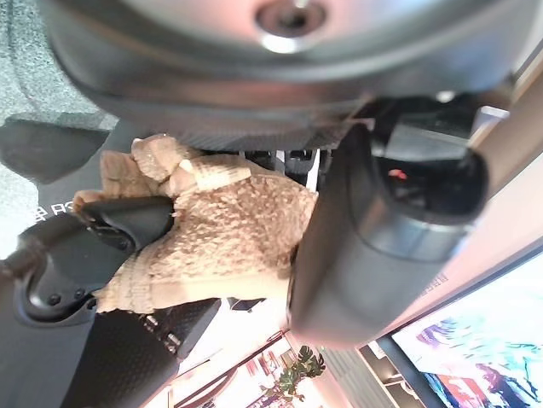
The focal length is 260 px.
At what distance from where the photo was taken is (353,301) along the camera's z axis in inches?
3.11

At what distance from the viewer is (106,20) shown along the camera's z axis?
71mm

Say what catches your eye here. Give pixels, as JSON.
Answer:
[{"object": "fuzzy fabric", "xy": [230, 230]}]

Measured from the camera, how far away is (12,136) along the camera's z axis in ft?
1.536

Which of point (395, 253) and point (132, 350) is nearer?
point (395, 253)

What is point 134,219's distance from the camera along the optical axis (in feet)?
0.397

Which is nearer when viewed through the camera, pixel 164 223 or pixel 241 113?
pixel 241 113

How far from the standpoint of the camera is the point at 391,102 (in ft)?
0.214

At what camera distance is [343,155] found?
0.068 meters

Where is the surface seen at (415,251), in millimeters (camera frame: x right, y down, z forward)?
(36, 12, 62)

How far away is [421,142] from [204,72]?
0.060 m

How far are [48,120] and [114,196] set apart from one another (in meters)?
0.509

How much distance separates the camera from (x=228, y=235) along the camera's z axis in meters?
0.126

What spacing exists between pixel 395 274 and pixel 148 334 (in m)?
0.157

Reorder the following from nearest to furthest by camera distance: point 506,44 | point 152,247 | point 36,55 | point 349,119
point 506,44, point 349,119, point 152,247, point 36,55

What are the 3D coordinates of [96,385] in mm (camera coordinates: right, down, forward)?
(-93, 96, 137)

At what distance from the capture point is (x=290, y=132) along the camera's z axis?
9.0cm

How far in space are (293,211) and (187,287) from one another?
2.53 inches
